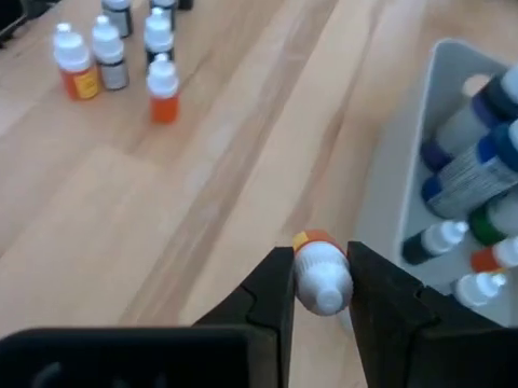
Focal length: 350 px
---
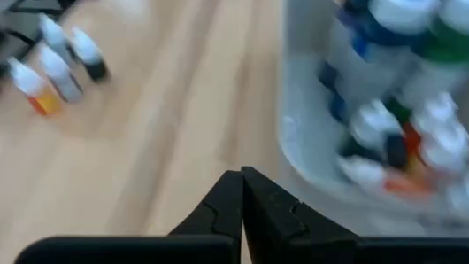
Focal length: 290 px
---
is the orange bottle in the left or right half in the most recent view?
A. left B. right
A
